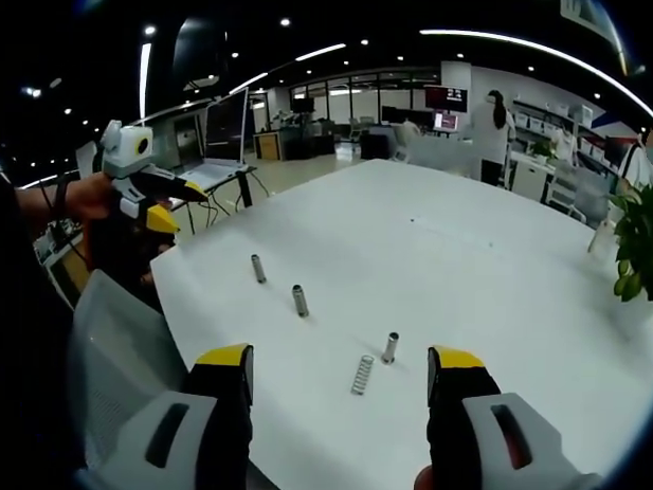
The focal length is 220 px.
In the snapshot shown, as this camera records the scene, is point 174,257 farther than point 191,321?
Yes

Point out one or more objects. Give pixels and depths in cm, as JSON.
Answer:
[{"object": "white table", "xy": [466, 269], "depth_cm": 38.1}, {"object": "bare pin", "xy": [390, 347], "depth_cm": 23.3}, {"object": "end pin", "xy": [259, 269], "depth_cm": 39.0}, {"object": "loose spring", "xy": [361, 374], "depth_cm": 24.5}]

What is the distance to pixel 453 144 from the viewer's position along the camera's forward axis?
1.086 meters

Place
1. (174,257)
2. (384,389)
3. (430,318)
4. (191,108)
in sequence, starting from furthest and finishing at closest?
(191,108)
(174,257)
(430,318)
(384,389)

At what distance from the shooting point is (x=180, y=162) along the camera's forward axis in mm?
4824

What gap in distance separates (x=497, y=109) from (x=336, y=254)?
240.5 cm

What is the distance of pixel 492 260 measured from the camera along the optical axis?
1.286 ft

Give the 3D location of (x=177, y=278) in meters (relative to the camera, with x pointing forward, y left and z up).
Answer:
(0.438, 0.350, -0.076)

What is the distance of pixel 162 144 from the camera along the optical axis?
434.1 centimetres

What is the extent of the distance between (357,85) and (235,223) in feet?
20.262

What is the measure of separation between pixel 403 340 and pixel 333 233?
31.6cm

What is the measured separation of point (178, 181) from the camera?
0.917 ft

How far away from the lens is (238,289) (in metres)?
0.397

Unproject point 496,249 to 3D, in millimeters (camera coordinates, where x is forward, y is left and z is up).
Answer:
(424, -406, -7)

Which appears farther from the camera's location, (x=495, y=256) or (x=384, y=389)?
(x=495, y=256)

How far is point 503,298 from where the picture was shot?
0.303 m

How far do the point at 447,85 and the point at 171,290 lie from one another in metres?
6.390

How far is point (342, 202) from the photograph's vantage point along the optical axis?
0.691m
